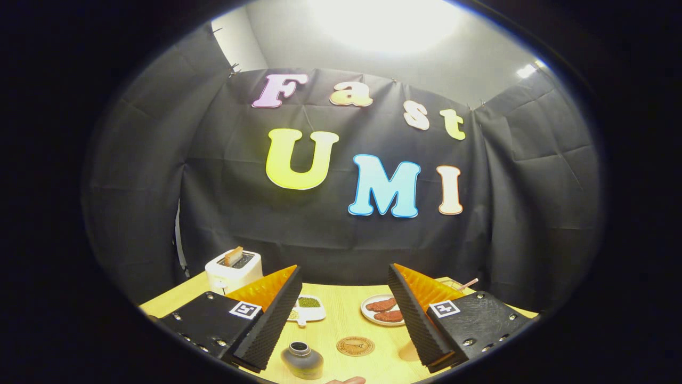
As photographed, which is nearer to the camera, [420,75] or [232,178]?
[232,178]

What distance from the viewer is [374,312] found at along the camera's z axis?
44.1 centimetres

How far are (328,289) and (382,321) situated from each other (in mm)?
283

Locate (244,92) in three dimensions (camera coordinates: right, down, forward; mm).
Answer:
(-577, -686, 675)

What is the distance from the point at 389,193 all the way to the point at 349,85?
2.326ft

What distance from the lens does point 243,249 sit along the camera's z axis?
2.118 feet

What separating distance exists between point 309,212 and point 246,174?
0.338 meters

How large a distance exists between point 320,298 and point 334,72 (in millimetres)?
1280

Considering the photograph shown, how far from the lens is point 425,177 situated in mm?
787

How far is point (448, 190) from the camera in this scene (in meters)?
0.801

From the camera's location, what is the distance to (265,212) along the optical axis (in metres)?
0.671

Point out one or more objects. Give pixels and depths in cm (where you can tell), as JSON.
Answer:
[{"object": "wooden table", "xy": [341, 326], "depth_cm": 36.1}, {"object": "round brown coaster", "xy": [355, 346]}, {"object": "small grey bottle", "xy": [301, 360]}, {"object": "white toaster", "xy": [233, 269], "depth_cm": 35.1}, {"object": "pink straw", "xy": [469, 284], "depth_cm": 42.8}]

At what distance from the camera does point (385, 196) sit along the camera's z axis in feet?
2.461

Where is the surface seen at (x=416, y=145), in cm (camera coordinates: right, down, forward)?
(35.0, -30.8, 79.4)

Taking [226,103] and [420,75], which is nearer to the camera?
[226,103]

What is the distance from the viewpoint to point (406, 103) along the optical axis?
2.648 ft

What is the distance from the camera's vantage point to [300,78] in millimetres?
733
